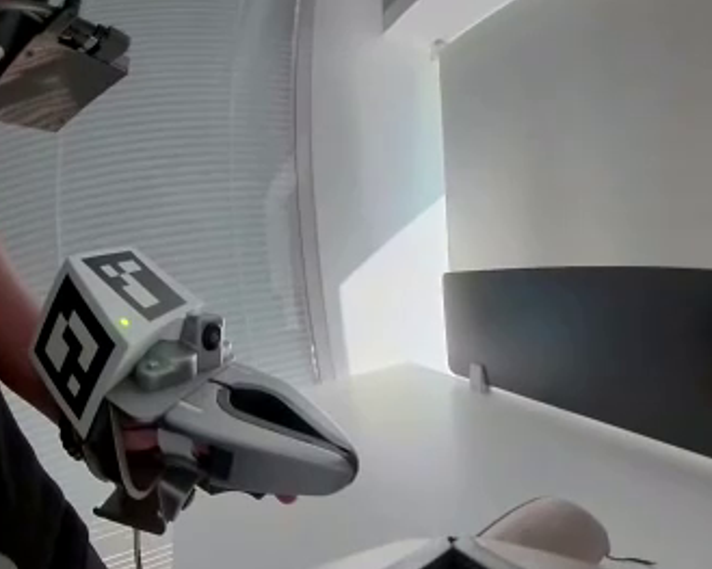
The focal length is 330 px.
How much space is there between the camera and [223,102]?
0.826 meters

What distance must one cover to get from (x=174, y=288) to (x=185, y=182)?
68.8 centimetres

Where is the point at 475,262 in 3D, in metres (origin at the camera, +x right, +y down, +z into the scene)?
(0.312, -0.067, 0.853)

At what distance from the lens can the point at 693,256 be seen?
364 mm

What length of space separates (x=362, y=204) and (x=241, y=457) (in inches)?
31.90

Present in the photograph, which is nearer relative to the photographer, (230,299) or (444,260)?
(230,299)

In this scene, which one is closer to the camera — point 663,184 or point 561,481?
point 561,481

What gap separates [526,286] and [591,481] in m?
0.319

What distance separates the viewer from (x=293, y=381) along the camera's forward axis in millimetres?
820

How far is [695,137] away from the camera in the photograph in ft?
1.173

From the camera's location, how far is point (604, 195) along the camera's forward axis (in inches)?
20.40

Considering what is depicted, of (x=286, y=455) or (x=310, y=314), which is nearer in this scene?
(x=286, y=455)

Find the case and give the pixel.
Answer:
[555, 526]

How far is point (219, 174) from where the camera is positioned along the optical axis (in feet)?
2.670

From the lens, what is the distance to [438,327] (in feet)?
3.085

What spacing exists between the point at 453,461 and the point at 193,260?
707 mm

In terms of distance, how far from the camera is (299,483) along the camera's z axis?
156mm

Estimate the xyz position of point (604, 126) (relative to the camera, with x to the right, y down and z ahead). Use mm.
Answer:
(443, -338, 512)
